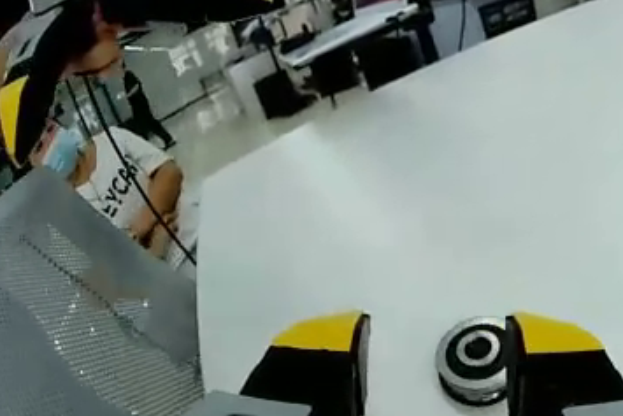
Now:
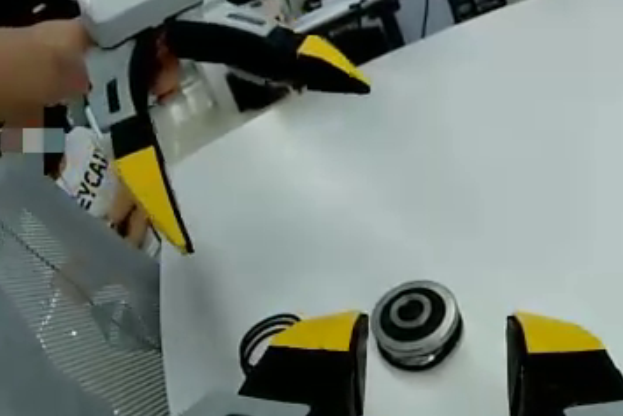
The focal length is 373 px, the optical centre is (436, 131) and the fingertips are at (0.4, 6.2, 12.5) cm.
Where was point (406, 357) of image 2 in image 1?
[470, 393]
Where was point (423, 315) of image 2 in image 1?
[491, 353]
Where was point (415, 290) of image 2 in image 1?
[482, 327]
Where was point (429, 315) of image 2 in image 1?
[496, 354]
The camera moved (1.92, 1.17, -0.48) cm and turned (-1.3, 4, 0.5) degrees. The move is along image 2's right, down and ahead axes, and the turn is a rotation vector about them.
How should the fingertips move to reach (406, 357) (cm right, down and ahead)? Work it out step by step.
In image 1: (470, 393)
Lens distortion: too large to triangulate
Depth ~ 14.4 cm
Right of the camera ~ -1.4 cm
Down from the camera ~ 10.1 cm
Offset = (right, down, depth) - fingertips = (-1.4, 10.1, 14.4) - (0.4, 6.2, 12.5) = (-1.8, 3.9, 1.9) cm
Between the fingers? no
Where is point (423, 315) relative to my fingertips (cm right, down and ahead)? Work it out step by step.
In image 1: (491, 353)
Lens distortion: too large to triangulate
Depth ~ 15.4 cm
Right of the camera ~ -0.6 cm
Down from the camera ~ 8.3 cm
Offset = (right, down, depth) - fingertips = (-0.6, 8.3, 15.4) - (0.4, 6.2, 12.5) = (-1.0, 2.1, 2.9) cm
Between the fingers? no
